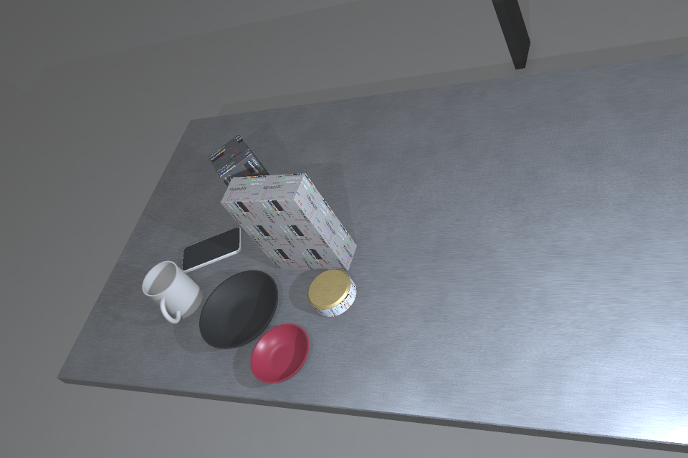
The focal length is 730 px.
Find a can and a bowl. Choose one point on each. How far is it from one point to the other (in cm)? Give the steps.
Can: pixel (332, 293), depth ≈ 128.2 cm
Bowl: pixel (279, 353), depth ≈ 129.1 cm
Difference across the image ≈ 14.3 cm
Depth difference = 129.1 - 128.2 = 0.9 cm
Distance = √(difference across the image² + depth difference²) = √(14.3² + 0.9²) = 14.3 cm
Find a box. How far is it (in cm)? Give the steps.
Pixel: (289, 222)
Edges: (252, 176), (333, 269)
Apparent span = √((333 - 252)² + (269 - 176)²) = 123 px
True span ≈ 23.1 cm
Distance from the camera = focal length × true span / apparent span = 730 × 23.1 / 123 = 137.1 cm
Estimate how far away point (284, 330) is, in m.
1.30
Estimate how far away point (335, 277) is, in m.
1.30
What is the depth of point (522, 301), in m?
1.15
